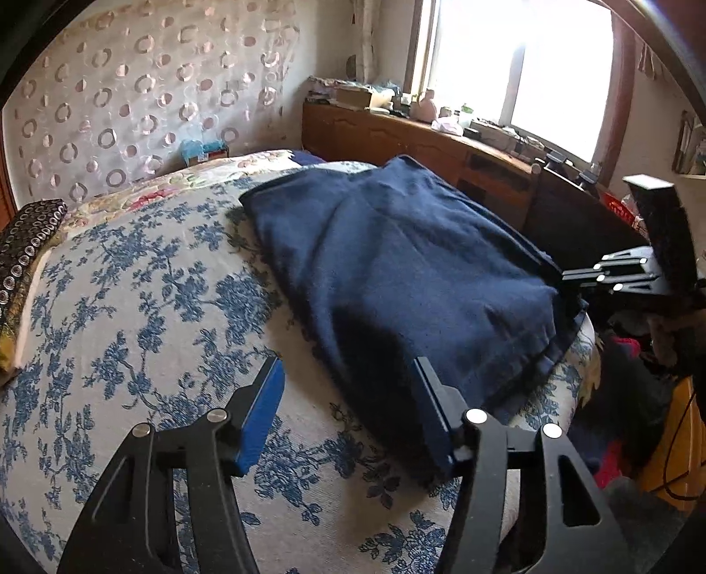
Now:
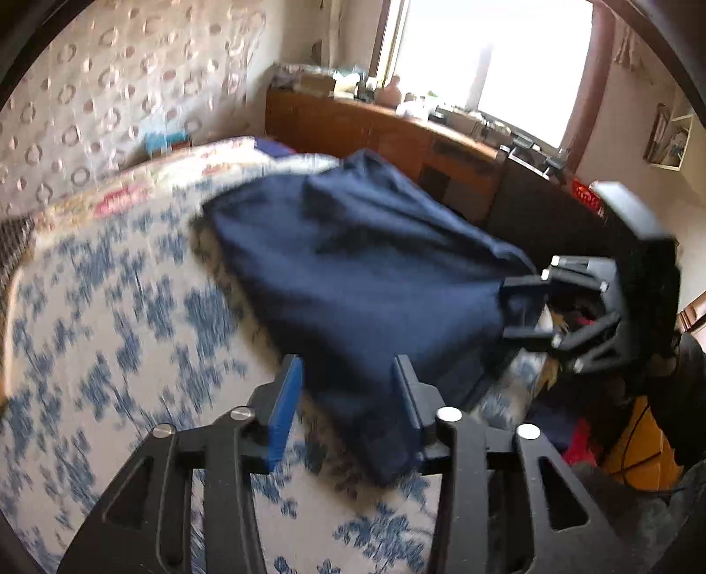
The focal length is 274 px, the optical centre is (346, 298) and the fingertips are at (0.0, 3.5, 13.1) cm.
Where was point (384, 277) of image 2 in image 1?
[422, 270]
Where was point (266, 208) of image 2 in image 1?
[304, 201]
